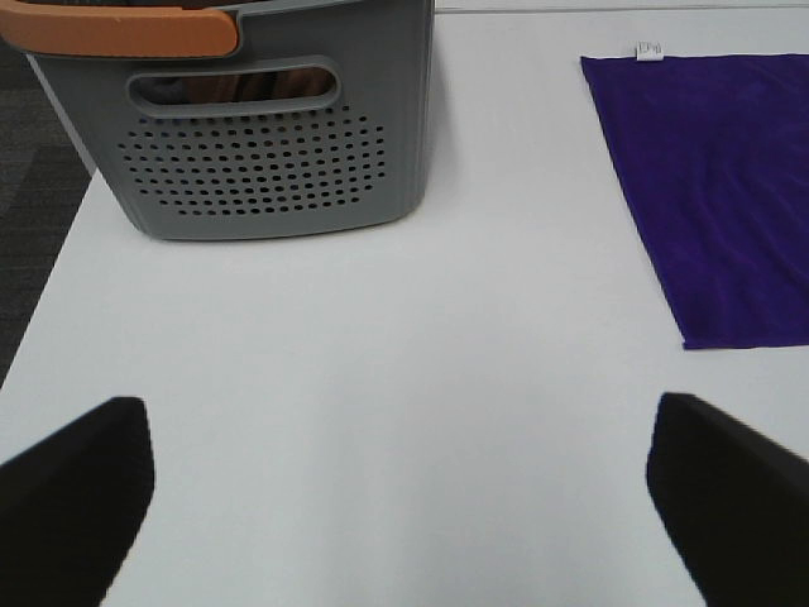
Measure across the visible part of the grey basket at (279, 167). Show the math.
Actual size ≈ 21.9 cm
Edge pixels: (77, 129), (425, 110)
Size in pixels = sqrt((425 - 77)^2 + (129 - 110)^2) = 349 px
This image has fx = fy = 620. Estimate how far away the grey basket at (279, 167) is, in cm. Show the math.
Depth = focal length * actual size / size in pixels = 620 * 21.9 / 349 = 38.9 cm
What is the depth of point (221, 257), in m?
0.468
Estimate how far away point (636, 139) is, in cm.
54.7
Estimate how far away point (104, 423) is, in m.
0.103
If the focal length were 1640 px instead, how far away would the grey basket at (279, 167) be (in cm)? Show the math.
Depth = focal length * actual size / size in pixels = 1640 * 21.9 / 349 = 102.9 cm
